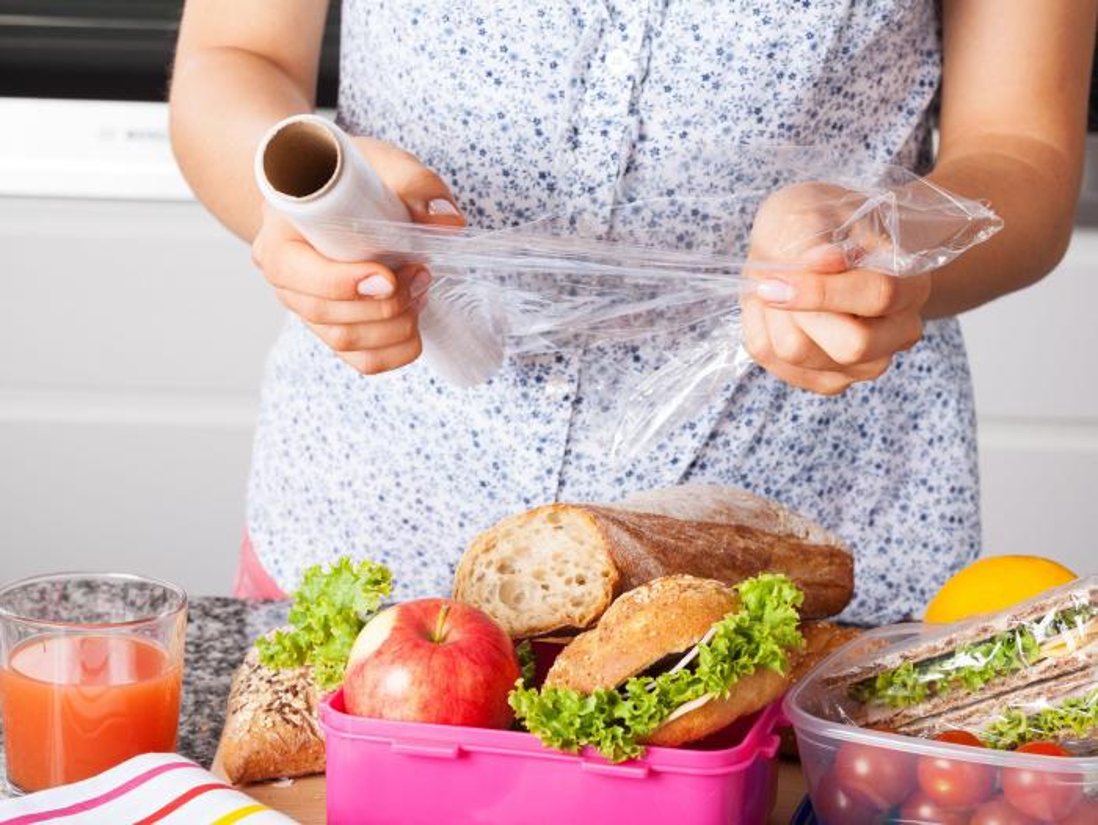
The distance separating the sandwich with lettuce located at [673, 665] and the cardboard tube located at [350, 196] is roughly 26.1 centimetres.
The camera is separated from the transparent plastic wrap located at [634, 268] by 122.9 centimetres.
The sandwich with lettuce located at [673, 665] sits 110.7 centimetres from the camera.
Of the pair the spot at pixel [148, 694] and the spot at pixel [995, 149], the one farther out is the spot at pixel [995, 149].
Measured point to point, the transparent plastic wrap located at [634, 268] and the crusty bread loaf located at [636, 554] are 14.3 centimetres apart.
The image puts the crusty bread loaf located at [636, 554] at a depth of 123.2 centimetres.
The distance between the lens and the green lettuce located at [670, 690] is 107.4 centimetres.
